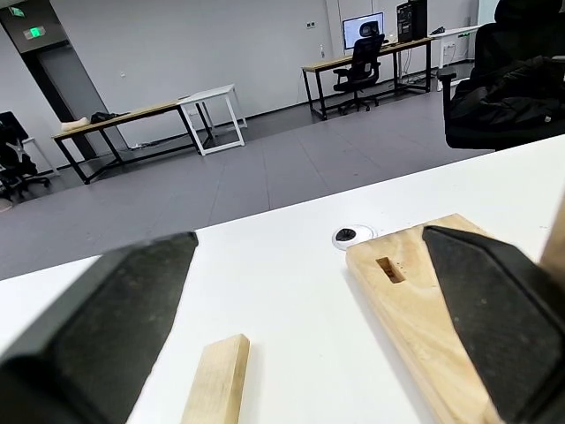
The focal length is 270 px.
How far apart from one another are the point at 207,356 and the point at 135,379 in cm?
20.0

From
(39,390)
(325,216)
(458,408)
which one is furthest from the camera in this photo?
(325,216)

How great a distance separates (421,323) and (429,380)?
46mm

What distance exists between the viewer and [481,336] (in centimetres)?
6.5

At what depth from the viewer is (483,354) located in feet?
0.212

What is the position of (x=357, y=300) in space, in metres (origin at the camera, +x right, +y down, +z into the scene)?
(0.065, 0.077, 0.274)

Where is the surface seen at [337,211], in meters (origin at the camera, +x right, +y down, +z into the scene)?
(0.070, -0.023, 0.431)

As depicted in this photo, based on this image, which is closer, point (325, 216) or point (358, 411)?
point (358, 411)

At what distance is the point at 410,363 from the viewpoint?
0.196m

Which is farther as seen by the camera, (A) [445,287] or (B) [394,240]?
(B) [394,240]

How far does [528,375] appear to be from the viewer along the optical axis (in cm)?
5.0

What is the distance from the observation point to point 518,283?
5.4cm

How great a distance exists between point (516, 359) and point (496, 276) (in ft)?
0.056

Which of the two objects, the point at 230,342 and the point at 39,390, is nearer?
the point at 39,390

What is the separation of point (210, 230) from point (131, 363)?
422mm

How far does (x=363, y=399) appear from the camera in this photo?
20.0cm

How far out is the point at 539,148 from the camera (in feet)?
1.552

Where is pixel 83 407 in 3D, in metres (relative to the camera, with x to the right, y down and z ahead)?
(-0.041, 0.035, 0.051)

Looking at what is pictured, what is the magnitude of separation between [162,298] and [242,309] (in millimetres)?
244

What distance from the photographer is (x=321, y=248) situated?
363 millimetres

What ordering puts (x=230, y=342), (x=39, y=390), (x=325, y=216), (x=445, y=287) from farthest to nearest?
(x=325, y=216) > (x=230, y=342) > (x=445, y=287) > (x=39, y=390)

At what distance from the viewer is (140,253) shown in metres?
0.066

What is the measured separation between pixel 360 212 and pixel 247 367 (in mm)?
274
